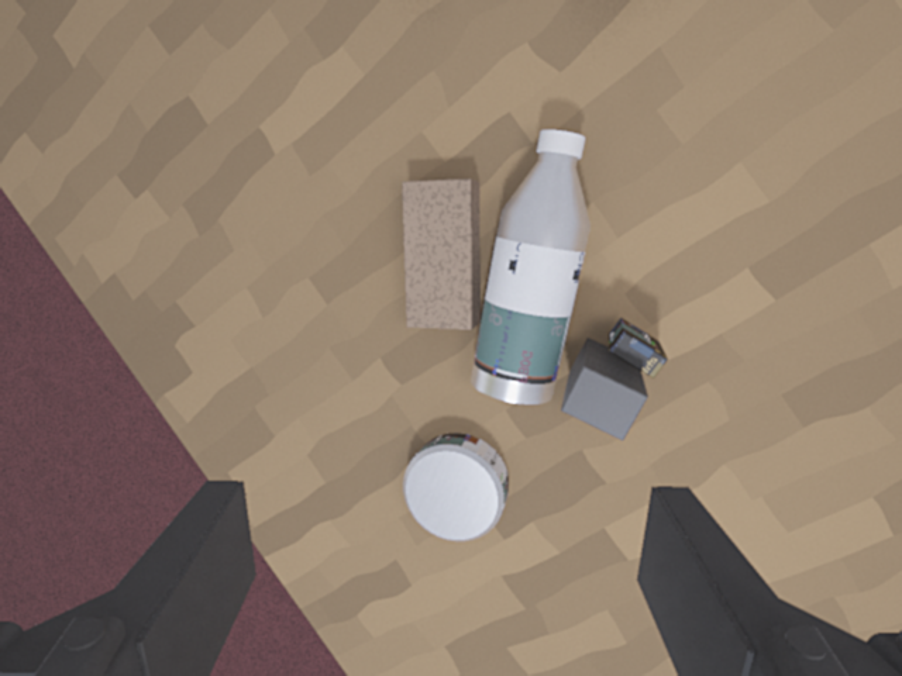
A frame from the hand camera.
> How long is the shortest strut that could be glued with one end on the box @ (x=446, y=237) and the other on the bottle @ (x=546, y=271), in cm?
0.7 cm
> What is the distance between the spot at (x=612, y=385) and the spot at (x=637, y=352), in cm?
3.8 cm
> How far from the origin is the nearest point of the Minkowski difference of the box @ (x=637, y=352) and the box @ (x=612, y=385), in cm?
0.5 cm
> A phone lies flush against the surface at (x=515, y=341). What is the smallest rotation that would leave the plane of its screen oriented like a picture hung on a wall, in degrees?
89°
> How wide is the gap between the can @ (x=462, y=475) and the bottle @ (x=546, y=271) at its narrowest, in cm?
5.8 cm
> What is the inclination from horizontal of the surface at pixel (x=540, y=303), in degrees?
21°
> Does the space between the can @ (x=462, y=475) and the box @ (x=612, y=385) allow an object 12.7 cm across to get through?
nope
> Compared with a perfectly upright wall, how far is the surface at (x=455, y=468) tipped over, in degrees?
90°
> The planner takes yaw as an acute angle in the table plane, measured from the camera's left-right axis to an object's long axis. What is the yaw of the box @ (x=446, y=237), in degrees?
89°
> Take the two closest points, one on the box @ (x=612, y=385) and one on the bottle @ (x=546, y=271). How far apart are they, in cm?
0.8 cm
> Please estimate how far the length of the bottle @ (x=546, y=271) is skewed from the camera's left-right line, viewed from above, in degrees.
80°
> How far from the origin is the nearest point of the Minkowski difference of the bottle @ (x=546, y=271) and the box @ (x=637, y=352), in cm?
3.0 cm
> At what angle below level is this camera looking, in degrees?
71°
